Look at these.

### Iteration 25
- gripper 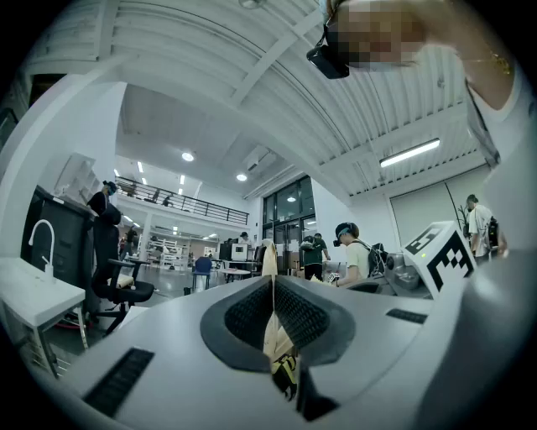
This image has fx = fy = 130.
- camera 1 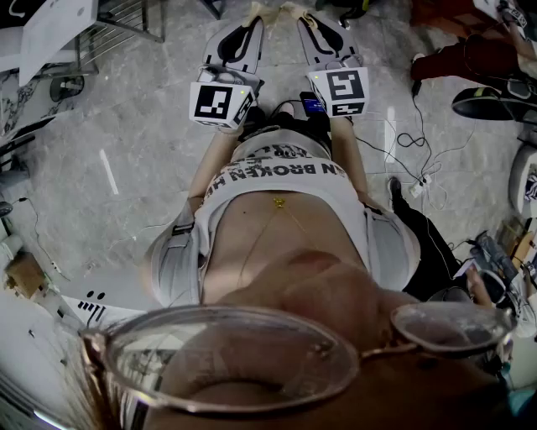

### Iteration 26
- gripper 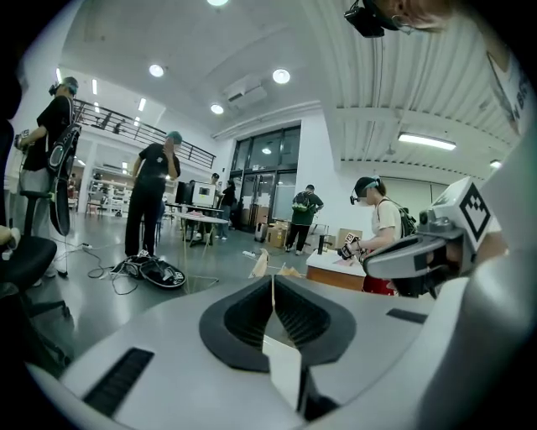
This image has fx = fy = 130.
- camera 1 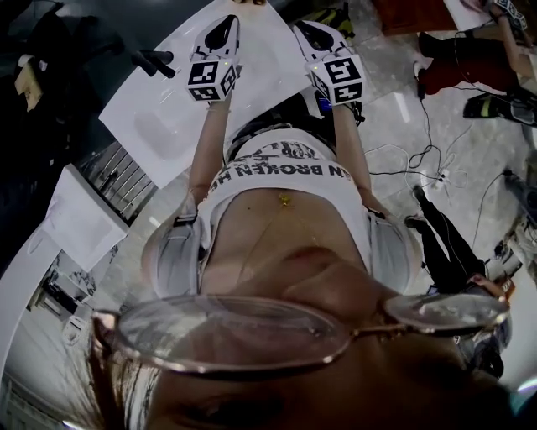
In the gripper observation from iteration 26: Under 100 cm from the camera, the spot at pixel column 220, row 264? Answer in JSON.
{"value": false}
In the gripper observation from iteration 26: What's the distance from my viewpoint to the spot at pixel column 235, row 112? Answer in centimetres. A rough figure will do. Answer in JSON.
{"value_cm": 470}
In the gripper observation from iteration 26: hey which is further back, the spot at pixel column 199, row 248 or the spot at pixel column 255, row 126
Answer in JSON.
{"value": "spot at pixel column 255, row 126"}
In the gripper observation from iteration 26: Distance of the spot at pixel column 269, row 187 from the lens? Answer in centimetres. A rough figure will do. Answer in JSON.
{"value_cm": 467}
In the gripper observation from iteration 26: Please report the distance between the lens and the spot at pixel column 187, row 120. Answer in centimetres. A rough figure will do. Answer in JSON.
{"value_cm": 456}
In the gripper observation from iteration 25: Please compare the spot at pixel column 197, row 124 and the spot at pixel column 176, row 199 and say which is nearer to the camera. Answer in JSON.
{"value": "spot at pixel column 197, row 124"}
